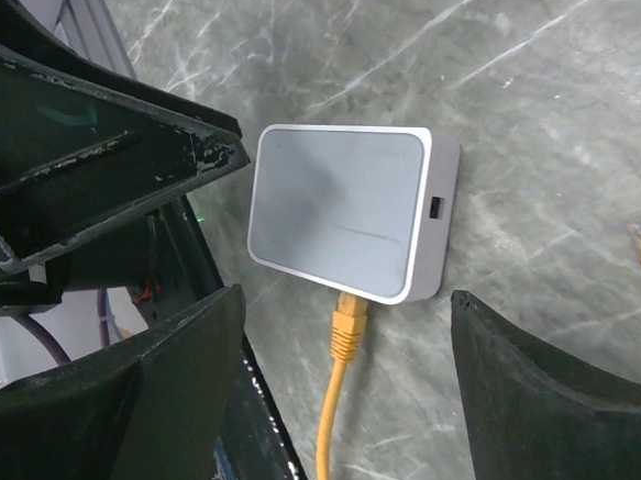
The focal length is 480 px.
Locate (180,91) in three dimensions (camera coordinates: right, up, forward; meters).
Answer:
(-0.097, 0.104, 0.343)

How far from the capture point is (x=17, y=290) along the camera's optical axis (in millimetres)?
269

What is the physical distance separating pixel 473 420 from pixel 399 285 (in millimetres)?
73

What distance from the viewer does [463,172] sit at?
7.40 inches

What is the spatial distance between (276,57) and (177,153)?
124 millimetres

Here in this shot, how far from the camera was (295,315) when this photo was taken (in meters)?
0.262

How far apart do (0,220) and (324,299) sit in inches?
5.55

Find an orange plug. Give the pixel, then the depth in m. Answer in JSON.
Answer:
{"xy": [345, 331], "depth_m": 0.210}

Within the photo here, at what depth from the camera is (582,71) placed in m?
0.154

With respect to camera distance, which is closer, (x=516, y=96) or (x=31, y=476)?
(x=31, y=476)

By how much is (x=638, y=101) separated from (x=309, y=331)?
18.0cm

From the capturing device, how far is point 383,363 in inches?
8.64

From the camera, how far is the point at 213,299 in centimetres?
13.2

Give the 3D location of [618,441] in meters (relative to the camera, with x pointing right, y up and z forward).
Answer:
(0.032, -0.022, 0.048)

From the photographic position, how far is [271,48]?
272 millimetres

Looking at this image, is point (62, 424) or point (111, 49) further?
point (111, 49)

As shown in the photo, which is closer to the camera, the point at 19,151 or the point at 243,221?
the point at 19,151

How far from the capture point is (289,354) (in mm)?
266
